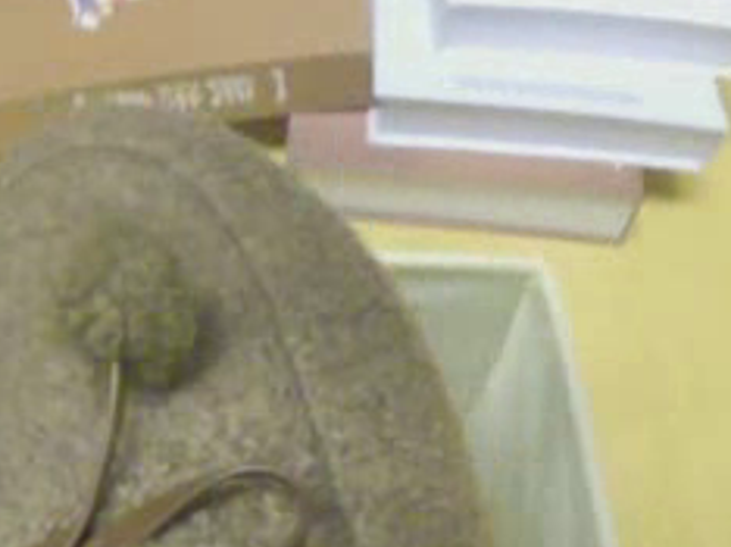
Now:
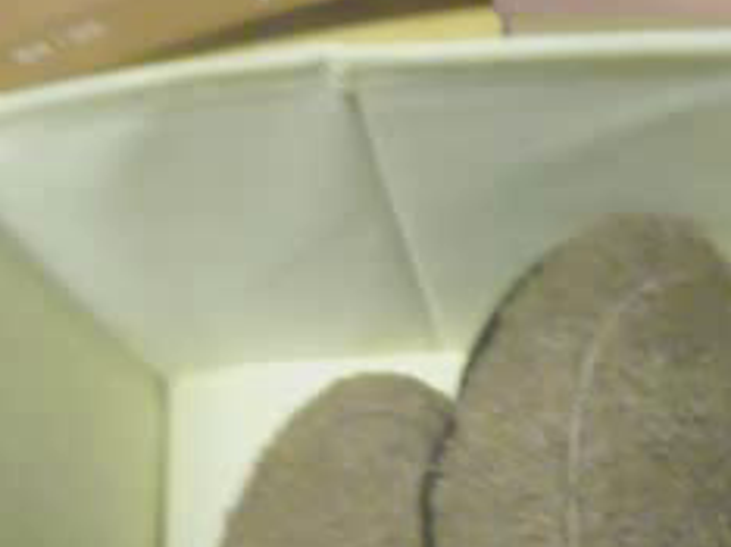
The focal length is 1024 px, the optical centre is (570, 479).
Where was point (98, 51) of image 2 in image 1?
out of view
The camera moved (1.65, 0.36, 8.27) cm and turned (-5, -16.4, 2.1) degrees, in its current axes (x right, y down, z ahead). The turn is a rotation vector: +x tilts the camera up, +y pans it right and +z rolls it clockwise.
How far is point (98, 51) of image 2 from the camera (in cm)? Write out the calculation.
Match in image 1: out of view, so can't triangulate
Depth by eye ~ 37.0 cm
